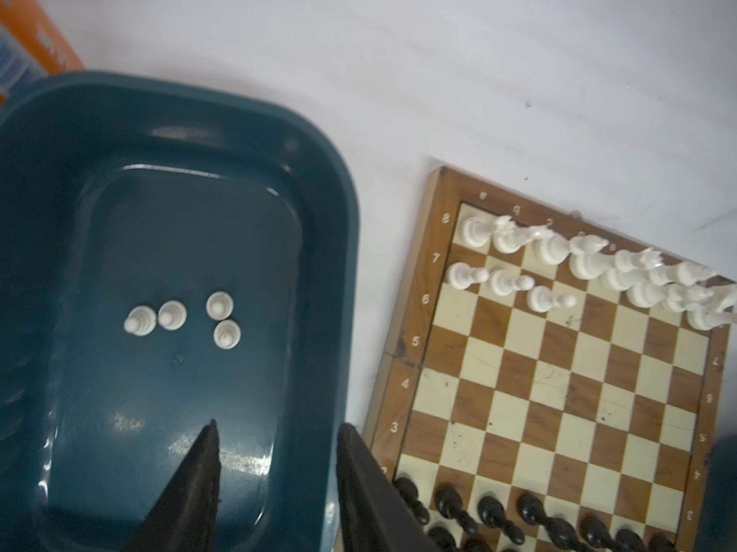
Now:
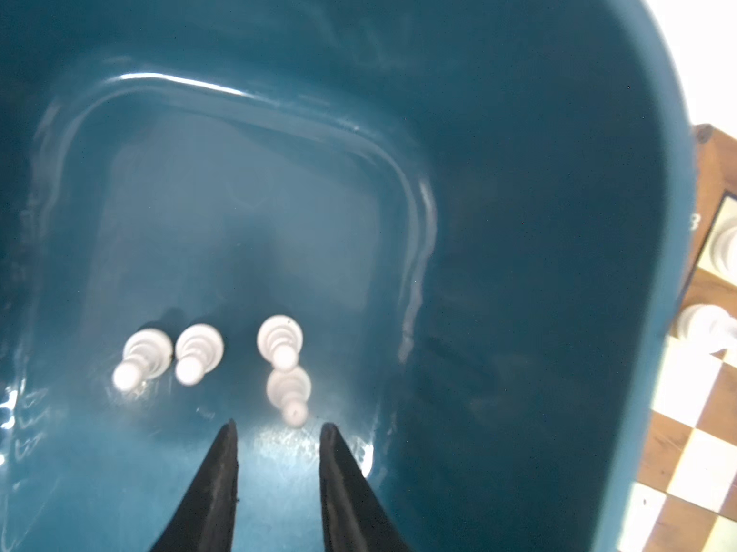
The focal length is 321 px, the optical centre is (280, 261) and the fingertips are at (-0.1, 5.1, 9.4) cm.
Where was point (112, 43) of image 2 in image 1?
[118, 152]
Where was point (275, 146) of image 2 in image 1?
[212, 195]
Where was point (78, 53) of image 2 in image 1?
[99, 158]
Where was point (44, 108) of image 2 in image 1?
[81, 188]
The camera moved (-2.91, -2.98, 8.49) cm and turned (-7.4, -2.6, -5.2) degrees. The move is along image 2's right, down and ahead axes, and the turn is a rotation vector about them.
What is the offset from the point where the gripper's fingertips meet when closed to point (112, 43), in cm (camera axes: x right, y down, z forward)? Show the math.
Same point in image 1: (118, 152)
Lens distortion: small
Corrected for the turn = (118, 152) rotated by (7.4, 2.6, 5.2) degrees = (140, 92)
Parallax in y = 92 − 43 = 49 px
Pixels from centre = 92 − 261 = -169 px
Depth = (focal length × move down − pixels from centre × move ahead) ÷ parallax = (321 × (-2.98) − (-169) × 8.49) ÷ 49 = (-956.58 − (-1434.81)) ÷ 49 = 478.23 ÷ 49 = 9.8 cm
Right of the camera ≈ -5.2 cm
Down from the camera ≈ -6.2 cm
Offset = (right, down, depth) − fingertips = (-5.2, -6.2, 9.8) − (-0.1, 5.1, 9.4) = (-5.1, -11.3, 0.4) cm
Between the fingers? no
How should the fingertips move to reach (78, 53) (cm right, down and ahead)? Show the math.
Same point in image 1: (99, 158)
Lens distortion: small
Corrected for the turn = (99, 158) rotated by (7.4, 2.6, 5.2) degrees = (121, 97)
Parallax in y = 97 − 53 = 44 px
Pixels from centre = 97 − 261 = -164 px
Depth = (focal length × move down − pixels from centre × move ahead) ÷ parallax = (321 × (-2.98) − (-164) × 8.49) ÷ 44 = (-956.58 − (-1392.36)) ÷ 44 = 435.78 ÷ 44 = 9.9 cm
Right of the camera ≈ -6.2 cm
Down from the camera ≈ -6.0 cm
Offset = (right, down, depth) − fingertips = (-6.2, -6.0, 9.9) − (-0.1, 5.1, 9.4) = (-6.1, -11.1, 0.5) cm
Between the fingers? no
